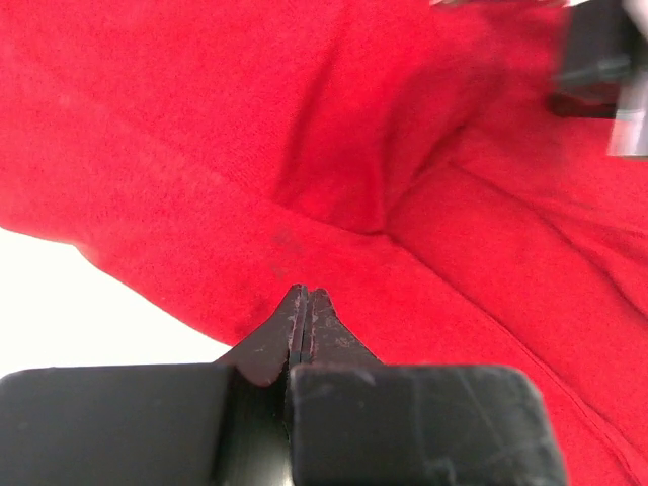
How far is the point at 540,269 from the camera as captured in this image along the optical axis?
20.6 centimetres

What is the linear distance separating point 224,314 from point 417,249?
0.324 feet

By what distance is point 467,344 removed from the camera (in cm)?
20.1

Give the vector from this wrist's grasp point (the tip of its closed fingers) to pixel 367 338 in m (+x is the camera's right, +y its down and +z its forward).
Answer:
(0.026, 0.028, 0.047)

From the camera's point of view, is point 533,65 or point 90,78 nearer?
point 90,78

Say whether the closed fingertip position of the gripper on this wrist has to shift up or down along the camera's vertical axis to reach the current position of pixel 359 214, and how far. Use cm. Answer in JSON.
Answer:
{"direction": "up", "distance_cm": 3.3}

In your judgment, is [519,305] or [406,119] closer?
[406,119]

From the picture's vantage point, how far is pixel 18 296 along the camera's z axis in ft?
0.598

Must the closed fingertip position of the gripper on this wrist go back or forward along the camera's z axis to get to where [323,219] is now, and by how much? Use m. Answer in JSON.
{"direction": "forward", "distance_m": 0.040}

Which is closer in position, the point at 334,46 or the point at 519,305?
the point at 334,46

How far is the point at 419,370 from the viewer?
0.034m

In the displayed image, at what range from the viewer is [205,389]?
0.035 metres

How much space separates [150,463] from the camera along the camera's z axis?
0.029 metres

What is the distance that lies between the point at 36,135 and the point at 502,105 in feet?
0.715

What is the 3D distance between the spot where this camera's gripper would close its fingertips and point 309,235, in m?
0.045

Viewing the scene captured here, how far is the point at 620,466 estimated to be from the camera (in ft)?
0.703

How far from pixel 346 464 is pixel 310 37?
7.51 inches

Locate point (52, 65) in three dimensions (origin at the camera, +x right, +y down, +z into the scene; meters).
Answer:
(-0.121, -0.081, 0.173)

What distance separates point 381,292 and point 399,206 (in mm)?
43

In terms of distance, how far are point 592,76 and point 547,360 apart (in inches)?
6.35

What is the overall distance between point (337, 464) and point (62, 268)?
198 mm

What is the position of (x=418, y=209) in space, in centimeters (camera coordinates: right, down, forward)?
(4.5, -2.0, 19.6)

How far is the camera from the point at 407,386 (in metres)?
0.033

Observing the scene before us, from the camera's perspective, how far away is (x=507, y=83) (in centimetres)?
19.3

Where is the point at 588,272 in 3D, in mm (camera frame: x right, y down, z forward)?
(139, 13, 209)
